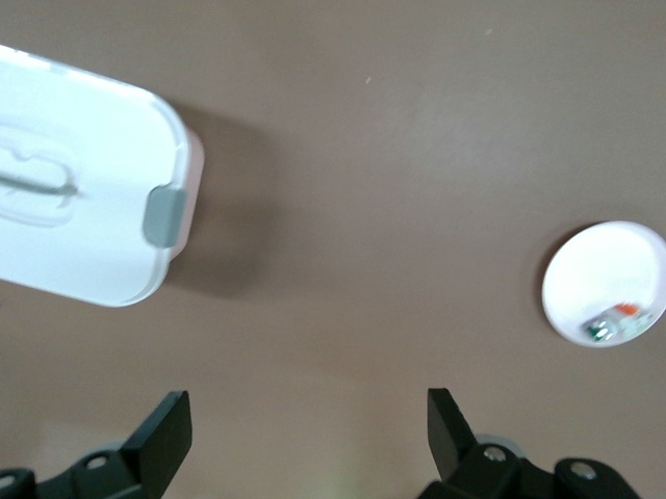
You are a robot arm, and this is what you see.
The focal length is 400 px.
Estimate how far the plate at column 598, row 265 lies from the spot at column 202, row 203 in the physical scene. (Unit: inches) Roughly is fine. Roughly 23 in.
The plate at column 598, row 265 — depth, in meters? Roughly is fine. It's 0.58 m away.
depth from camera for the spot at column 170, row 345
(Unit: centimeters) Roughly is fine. Maybe 62 cm.
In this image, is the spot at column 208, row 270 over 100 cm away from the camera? No.
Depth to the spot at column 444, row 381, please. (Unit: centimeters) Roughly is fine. 62 cm, roughly.
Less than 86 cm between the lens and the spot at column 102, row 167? Yes.
